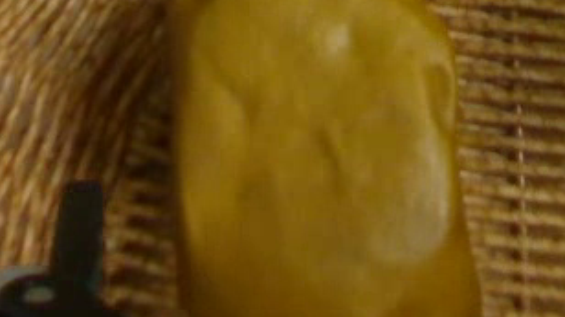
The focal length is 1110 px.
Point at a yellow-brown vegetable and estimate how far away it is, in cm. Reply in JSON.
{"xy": [331, 268], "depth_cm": 18.9}
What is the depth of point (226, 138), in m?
0.197
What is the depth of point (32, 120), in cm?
22.4
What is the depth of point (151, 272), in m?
0.232
